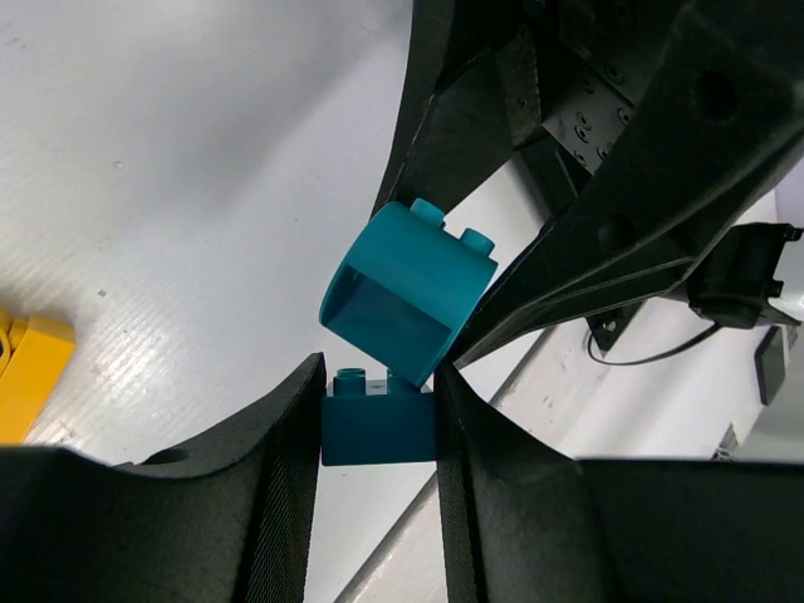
**Question:** Cutting a strip off one side of this photo to lose the cyan lego at <408, 283> but keep the yellow lego at <38, 344>, which side should I cut, left or right?
**Answer:** right

**Question:** To get the cyan lego at <408, 283> sharp after focusing on the yellow lego at <38, 344>, would the focus have to move farther out?
**Answer:** no

**Question:** After exchanging the positions of the cyan lego at <408, 283> and the yellow lego at <38, 344>, would the camera see the yellow lego at <38, 344> as the more distant of the two?
**Answer:** no

**Question:** To help someone find the cyan lego at <408, 283>, should I tell them to look left of the yellow lego at <38, 344> in the image?
**Answer:** no

